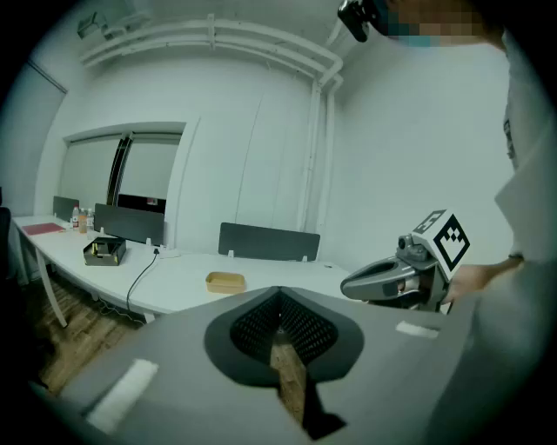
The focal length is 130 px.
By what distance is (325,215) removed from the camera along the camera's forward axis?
3.733 feet

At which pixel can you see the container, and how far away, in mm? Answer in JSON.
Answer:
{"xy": [225, 281], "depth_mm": 580}

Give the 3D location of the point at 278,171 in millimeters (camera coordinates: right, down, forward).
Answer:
(2, -438, 1106)

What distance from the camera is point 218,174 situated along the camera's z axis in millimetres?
956

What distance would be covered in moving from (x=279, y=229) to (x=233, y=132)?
0.915m

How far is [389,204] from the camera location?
744 millimetres

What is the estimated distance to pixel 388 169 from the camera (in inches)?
29.96

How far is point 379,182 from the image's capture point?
2.723 ft

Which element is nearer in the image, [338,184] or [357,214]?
[357,214]

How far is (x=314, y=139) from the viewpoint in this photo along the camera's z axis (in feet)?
3.641

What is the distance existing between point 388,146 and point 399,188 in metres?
0.363

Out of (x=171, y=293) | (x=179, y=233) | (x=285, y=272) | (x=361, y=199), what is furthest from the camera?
(x=361, y=199)

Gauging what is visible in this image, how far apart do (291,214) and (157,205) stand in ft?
4.081

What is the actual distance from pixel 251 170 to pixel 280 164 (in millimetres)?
262

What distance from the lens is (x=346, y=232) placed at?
1.066m

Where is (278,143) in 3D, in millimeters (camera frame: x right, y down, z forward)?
(3, -706, 1089)

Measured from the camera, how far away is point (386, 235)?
73.4cm

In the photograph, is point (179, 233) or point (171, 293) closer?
point (171, 293)
